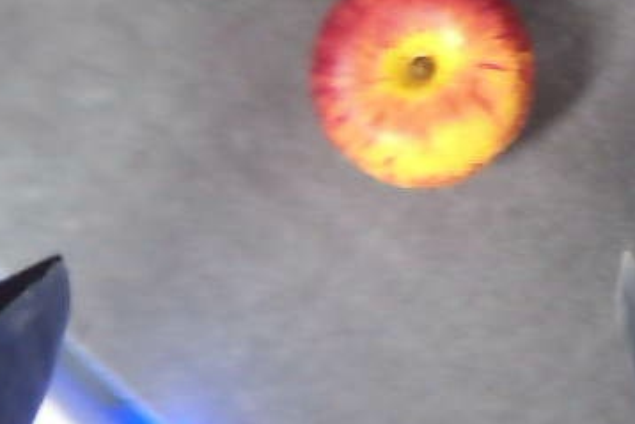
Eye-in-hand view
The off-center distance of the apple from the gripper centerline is 2.0 cm to the right.
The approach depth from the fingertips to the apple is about 11.3 cm.
